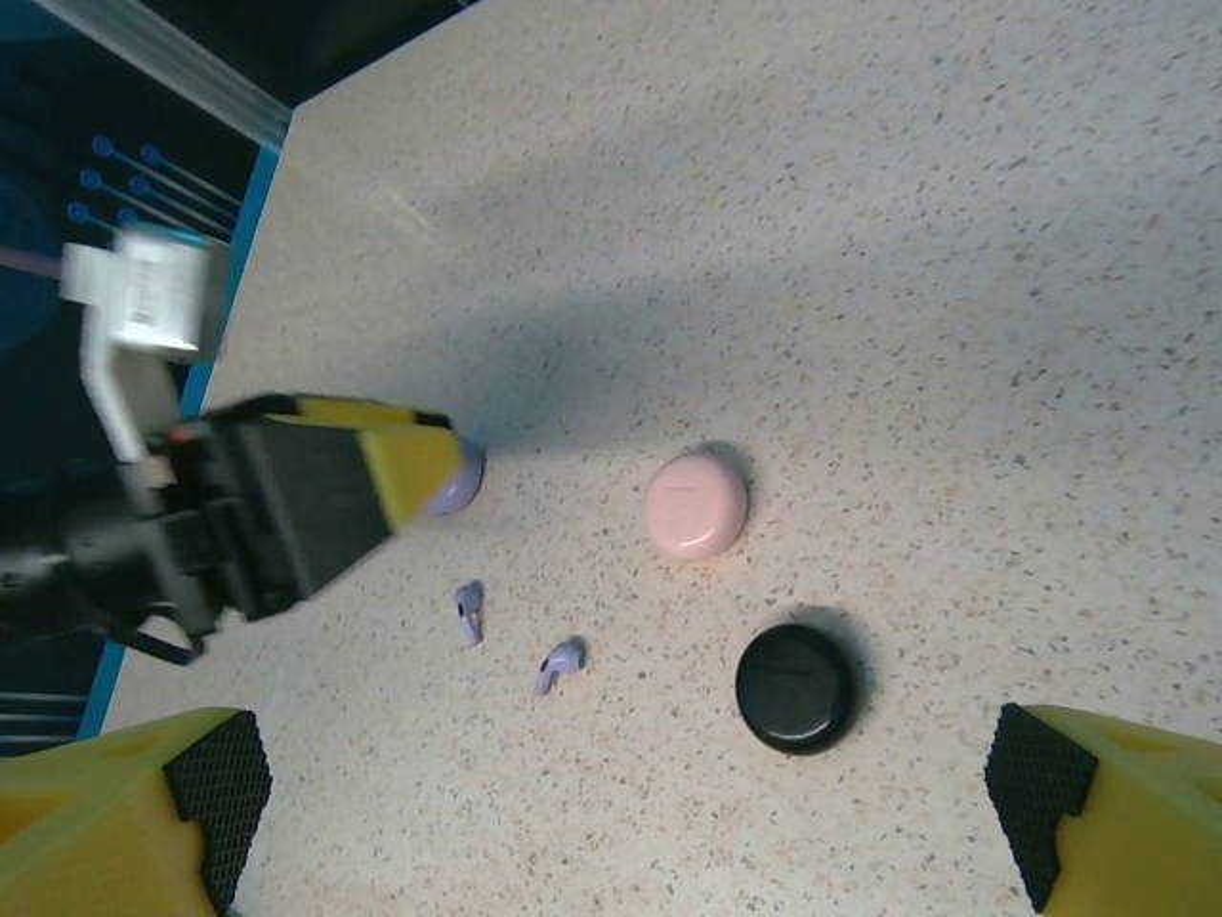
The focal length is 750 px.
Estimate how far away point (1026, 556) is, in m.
0.26
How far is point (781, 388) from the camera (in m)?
0.34
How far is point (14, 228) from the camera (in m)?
0.68
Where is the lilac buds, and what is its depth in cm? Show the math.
Pixel: (558, 663)
Endpoints: (537, 679), (584, 646)
Apparent size = sqrt((584 - 537)**2 + (679 - 646)**2) = 57 px
Physical size ~ 2.8 cm
Distance from the camera = focal length * physical size / apparent size = 750 * 2.8 / 57 = 36.8 cm
